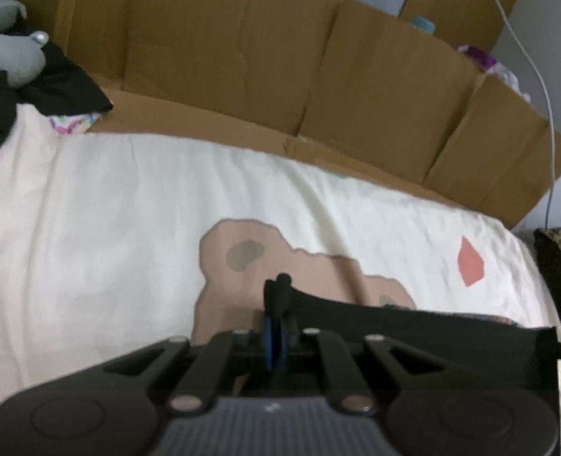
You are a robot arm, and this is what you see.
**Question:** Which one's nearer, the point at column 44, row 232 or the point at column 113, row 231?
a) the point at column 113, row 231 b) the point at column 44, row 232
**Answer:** b

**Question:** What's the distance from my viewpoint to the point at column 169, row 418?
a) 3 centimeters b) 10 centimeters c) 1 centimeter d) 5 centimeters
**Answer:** d

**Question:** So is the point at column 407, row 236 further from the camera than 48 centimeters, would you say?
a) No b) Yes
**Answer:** a

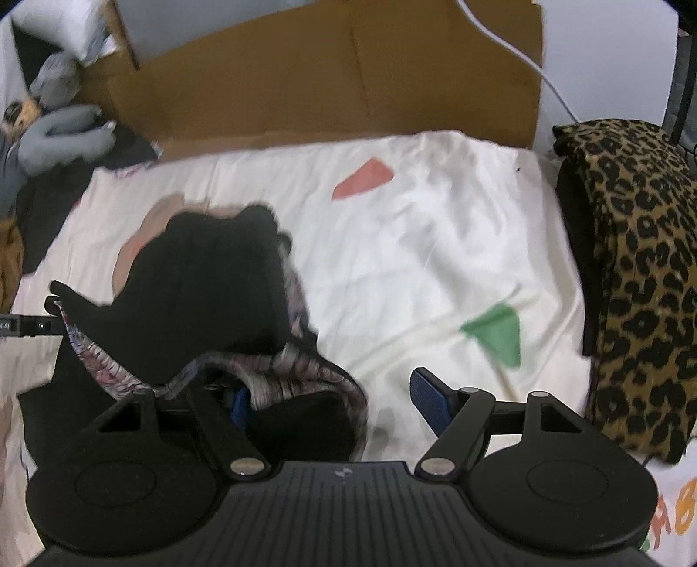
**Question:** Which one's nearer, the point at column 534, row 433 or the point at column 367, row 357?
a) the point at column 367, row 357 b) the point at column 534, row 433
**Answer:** b

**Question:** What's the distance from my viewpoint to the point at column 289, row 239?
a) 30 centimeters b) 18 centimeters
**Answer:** a

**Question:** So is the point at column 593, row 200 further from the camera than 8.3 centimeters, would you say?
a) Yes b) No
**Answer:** a

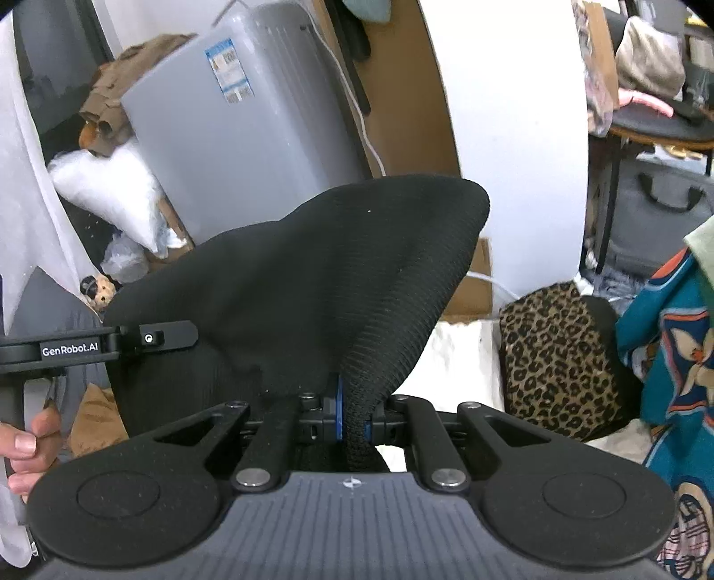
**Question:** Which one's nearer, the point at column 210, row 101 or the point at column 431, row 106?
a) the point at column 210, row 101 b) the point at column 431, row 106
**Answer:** a

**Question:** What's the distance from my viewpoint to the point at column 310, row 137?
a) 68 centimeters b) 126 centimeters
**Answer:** a

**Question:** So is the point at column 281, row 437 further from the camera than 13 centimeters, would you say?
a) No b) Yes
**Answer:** a

